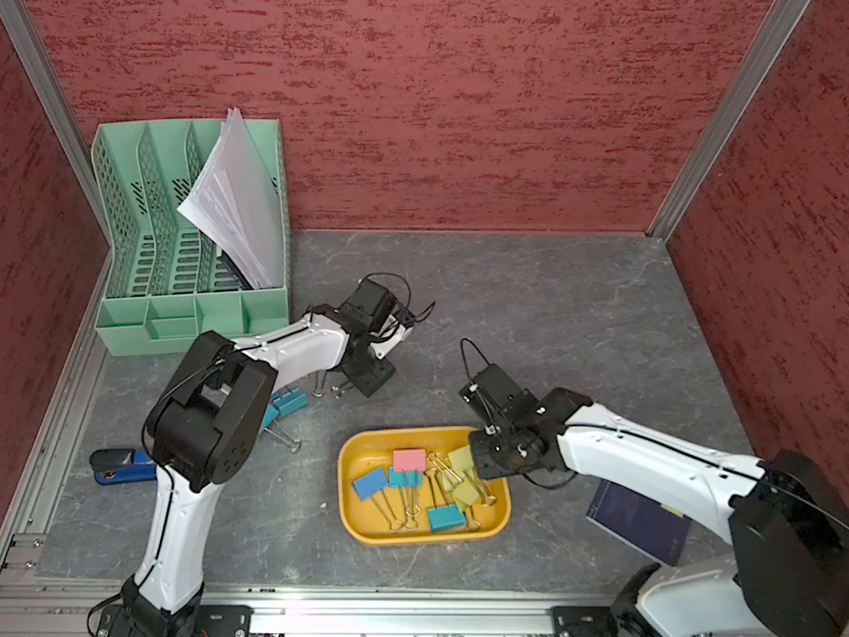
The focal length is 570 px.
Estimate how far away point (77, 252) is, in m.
1.128
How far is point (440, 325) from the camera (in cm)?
108.4
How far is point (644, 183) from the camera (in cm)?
116.9
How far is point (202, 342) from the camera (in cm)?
57.7
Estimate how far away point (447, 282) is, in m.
1.157
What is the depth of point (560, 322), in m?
1.090
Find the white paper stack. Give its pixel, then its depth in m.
(237, 192), 0.950 m
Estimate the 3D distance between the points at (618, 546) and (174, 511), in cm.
64.0
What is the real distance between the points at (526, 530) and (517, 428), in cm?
29.5
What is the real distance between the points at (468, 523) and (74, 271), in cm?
85.8
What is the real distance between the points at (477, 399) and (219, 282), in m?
0.627
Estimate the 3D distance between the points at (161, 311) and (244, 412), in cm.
56.1
